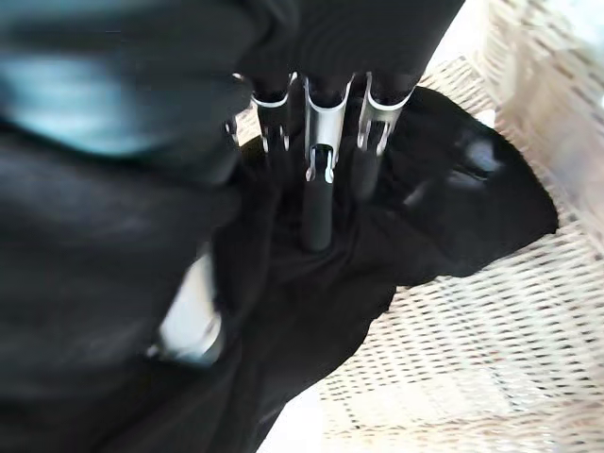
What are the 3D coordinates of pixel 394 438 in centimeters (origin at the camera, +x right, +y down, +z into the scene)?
(9.0, 16.7, 25.3)

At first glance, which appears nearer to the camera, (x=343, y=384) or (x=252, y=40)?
(x=252, y=40)

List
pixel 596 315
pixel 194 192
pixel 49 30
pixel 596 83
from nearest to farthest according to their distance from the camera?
pixel 49 30, pixel 194 192, pixel 596 83, pixel 596 315

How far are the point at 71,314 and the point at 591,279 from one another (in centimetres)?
26.2

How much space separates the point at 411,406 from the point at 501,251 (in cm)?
14.4

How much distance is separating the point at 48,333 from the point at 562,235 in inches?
10.10

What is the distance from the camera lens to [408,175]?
0.206 meters

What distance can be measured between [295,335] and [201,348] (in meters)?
0.080

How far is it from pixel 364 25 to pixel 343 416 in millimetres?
300

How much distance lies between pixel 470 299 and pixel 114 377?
0.742 ft

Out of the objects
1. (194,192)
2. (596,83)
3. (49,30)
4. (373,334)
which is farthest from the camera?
(373,334)

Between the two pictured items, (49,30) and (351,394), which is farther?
(351,394)

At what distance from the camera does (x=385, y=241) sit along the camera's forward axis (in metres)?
0.204

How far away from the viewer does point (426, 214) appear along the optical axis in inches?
7.88

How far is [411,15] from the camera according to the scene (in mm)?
62

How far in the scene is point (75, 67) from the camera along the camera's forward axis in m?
0.043

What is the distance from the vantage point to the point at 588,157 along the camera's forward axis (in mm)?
150

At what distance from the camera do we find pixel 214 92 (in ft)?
0.182

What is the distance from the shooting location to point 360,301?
0.209 m

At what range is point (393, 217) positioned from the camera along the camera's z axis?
0.203m

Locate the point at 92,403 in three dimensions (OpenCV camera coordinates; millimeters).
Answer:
(-57, 47, 87)

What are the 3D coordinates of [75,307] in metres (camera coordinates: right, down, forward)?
(-0.046, 0.014, 0.065)
